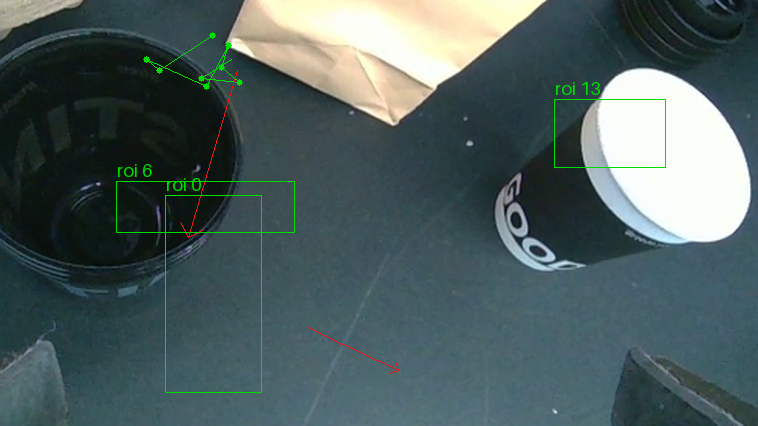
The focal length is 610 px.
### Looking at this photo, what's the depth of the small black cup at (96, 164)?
10.9in

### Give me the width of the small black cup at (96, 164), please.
3.5in

